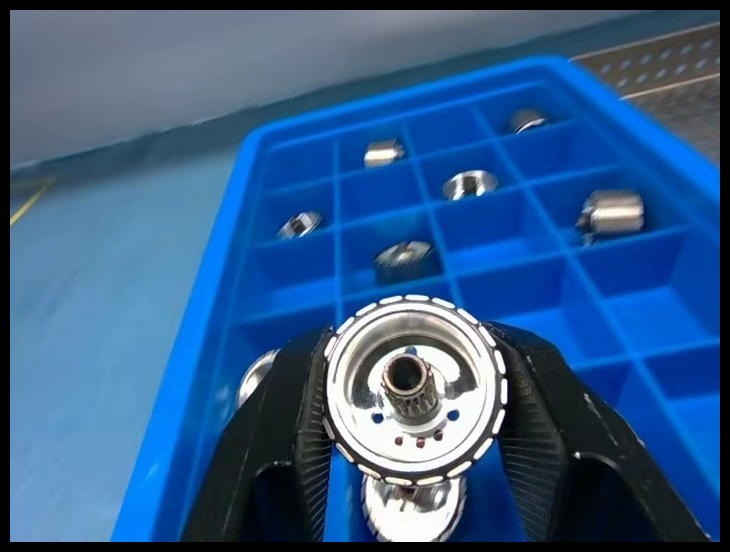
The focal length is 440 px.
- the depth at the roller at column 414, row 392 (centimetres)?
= 7.8
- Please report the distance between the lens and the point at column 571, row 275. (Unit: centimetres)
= 18.0
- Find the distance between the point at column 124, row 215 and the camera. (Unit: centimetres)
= 37.6
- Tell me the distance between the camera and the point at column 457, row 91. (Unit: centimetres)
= 26.5
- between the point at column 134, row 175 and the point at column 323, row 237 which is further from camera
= point at column 134, row 175
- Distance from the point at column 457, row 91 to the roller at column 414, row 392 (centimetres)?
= 23.5
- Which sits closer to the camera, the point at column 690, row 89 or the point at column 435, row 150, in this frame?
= point at column 435, row 150
